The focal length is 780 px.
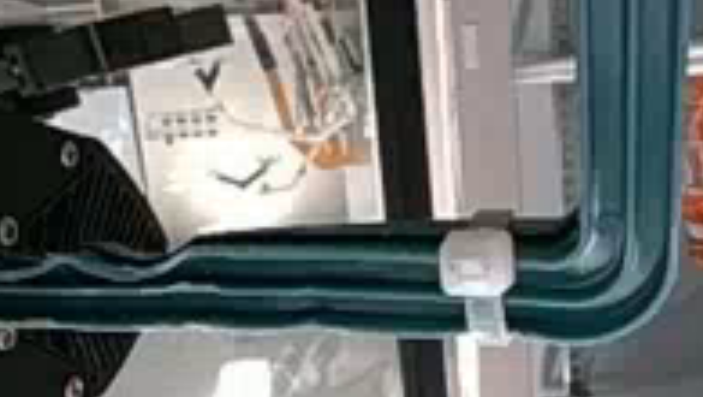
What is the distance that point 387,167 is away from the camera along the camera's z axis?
27.47 inches

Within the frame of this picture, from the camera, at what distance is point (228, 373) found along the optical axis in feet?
2.747

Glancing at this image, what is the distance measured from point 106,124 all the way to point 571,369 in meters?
0.530

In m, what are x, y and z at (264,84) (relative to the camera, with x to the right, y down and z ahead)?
(-0.083, -0.110, 0.793)

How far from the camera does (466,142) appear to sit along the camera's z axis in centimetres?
71.9

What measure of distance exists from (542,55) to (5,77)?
1.370 feet

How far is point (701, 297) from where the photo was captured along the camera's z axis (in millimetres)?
698

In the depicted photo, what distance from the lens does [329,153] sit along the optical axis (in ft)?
2.567

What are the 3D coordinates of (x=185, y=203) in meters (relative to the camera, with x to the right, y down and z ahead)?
(-0.171, 0.007, 0.833)

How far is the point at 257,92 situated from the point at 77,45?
372 millimetres

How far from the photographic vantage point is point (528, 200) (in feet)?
2.363

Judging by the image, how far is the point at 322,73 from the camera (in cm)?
77.5

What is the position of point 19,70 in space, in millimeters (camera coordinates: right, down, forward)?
(-175, -67, 435)

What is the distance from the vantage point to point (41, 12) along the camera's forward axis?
33.09 inches

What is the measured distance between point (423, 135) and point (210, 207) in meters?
0.258

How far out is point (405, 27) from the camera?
26.65 inches

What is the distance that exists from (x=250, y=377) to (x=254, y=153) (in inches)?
9.34
